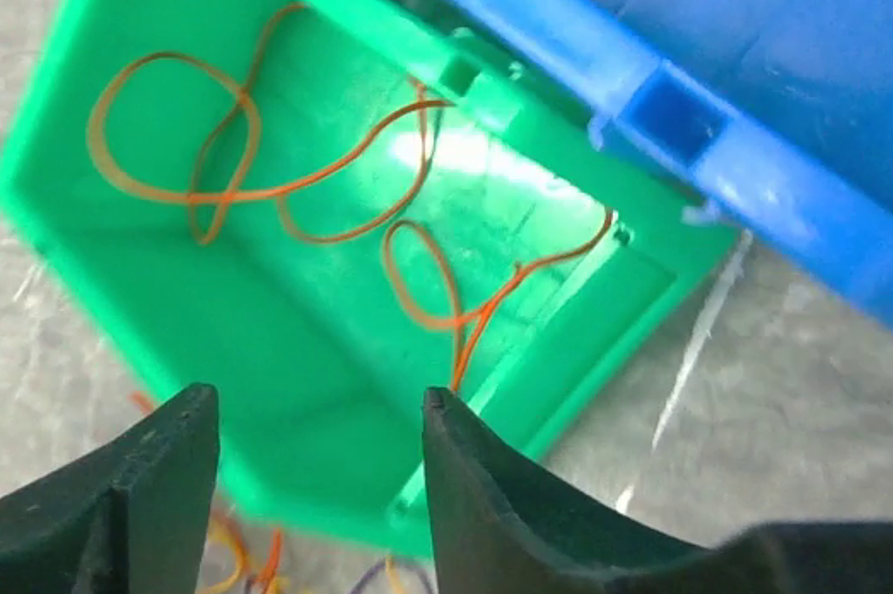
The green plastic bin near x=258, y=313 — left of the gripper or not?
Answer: yes
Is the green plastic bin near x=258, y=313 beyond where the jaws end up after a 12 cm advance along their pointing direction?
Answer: no
